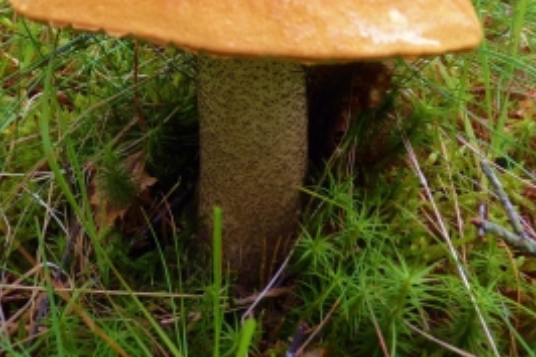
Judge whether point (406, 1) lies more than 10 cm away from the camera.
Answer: yes
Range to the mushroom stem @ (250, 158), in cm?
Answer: 20.9 cm
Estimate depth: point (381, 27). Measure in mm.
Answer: 141 mm
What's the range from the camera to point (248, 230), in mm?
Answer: 220 mm
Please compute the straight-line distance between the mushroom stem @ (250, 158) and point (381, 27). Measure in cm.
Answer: 7.9 cm
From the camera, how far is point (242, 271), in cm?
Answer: 22.5 cm
